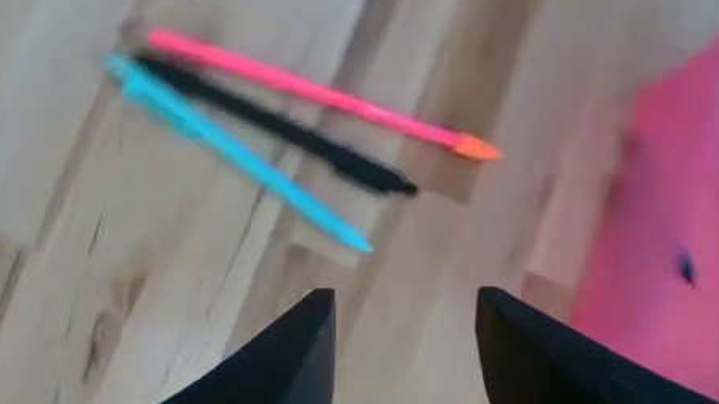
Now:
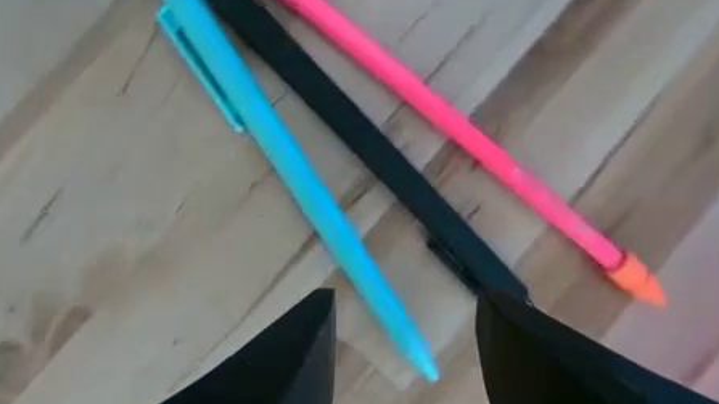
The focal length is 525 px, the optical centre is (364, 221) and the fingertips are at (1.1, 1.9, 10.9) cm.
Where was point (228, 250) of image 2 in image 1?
[213, 213]
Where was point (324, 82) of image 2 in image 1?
[236, 99]
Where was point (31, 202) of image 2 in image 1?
[88, 224]
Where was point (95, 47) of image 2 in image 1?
[94, 123]
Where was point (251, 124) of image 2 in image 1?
[203, 134]
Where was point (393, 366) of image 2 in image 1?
[342, 254]
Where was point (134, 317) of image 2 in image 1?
[171, 274]
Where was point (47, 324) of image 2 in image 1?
[121, 294]
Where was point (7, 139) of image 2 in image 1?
[63, 192]
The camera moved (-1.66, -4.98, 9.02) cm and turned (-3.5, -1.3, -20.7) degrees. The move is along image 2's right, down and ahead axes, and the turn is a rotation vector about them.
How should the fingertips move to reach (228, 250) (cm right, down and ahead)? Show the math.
Match in image 1: (213, 213)
Lens distortion: small
Without the rotation = (213, 213) rotated by (3.5, 1.3, 20.7) degrees = (243, 131)
Parallax in y = 131 - 250 = -119 px
Pixels from centre = 131 - 221 = -90 px
Depth = (focal length * move down - pixels from centre * move ahead) / parallax = (525 * (-4.98) - (-90) * 9.02) / (-119) = (-2614.5 - (-811.8)) / (-119) = -1802.7 / (-119) = 15.1 cm
Right of the camera = (x - centre x) * depth / focal length = (228 - 364) * 15.1 / 525 = -3.9 cm
Down from the camera = (y - centre y) * depth / focal length = (250 - 221) * 15.1 / 525 = 0.8 cm
From the fingertips = (right, down, depth) - fingertips = (-3.9, 0.8, 15.1) - (1.1, 1.9, 10.9) = (-5.0, -1.1, 4.2) cm
Would the fingertips close on that exact spot? no
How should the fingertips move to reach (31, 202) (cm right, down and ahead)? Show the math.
Match in image 1: (88, 224)
Lens distortion: small
Without the rotation = (88, 224) rotated by (3.5, 1.3, 20.7) degrees = (123, 97)
Parallax in y = 97 - 202 = -105 px
Pixels from centre = 97 - 221 = -124 px
Depth = (focal length * move down - pixels from centre * move ahead) / parallax = (525 * (-4.98) - (-124) * 9.02) / (-105) = (-2614.5 - (-1118.48)) / (-105) = -1496.02 / (-105) = 14.2 cm
Right of the camera = (x - centre x) * depth / focal length = (31 - 364) * 14.2 / 525 = -9.0 cm
Down from the camera = (y - centre y) * depth / focal length = (202 - 221) * 14.2 / 525 = -0.5 cm
From the fingertips = (right, down, depth) - fingertips = (-9.0, -0.5, 14.2) - (1.1, 1.9, 10.9) = (-10.1, -2.4, 3.3) cm
Would the fingertips close on that exact spot? no
